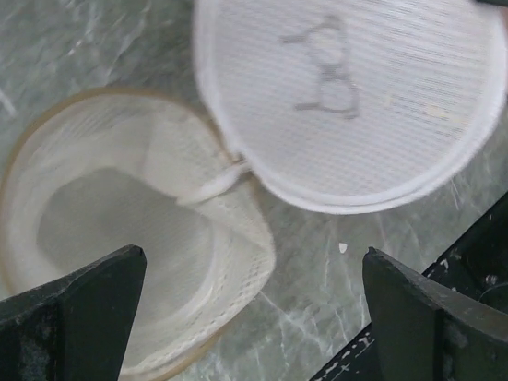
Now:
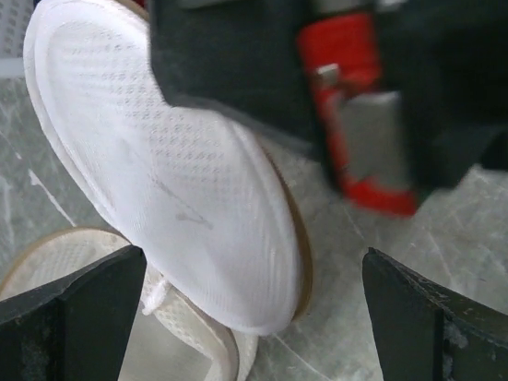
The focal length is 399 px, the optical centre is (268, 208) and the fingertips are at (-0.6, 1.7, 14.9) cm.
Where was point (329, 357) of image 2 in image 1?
[286, 293]
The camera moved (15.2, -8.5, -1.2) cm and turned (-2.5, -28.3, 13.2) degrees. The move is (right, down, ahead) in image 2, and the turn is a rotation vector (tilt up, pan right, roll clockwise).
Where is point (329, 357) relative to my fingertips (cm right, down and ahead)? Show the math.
Same point in image 1: (286, 293)
Lens distortion: small
Without the rotation = (286, 293) rotated by (2.5, 28.3, -13.2) degrees = (526, 255)
Shift in x = 526 − 329 = 197 px
Pixels from centre = 526 − 268 = 258 px
Depth = (focal length × move right − pixels from centre × move ahead) ÷ shift = (399 × 15.2 − 258 × (-1.2)) ÷ 197 = (6064.8 − (-309.6)) ÷ 197 = 6374.4 ÷ 197 = 32.4 cm
Right of the camera = (x − centre x) × depth ÷ focal length = (329 − 268) × 32.4 ÷ 399 = 5.0 cm
Down from the camera = (y − centre y) × depth ÷ focal length = (357 − 208) × 32.4 ÷ 399 = 12.1 cm
From the fingertips = (right, down, depth) − fingertips = (5.0, 12.1, 32.4) − (-0.6, 1.7, 14.9) = (5.6, 10.4, 17.5) cm
Would closing now pinch that exact spot? no
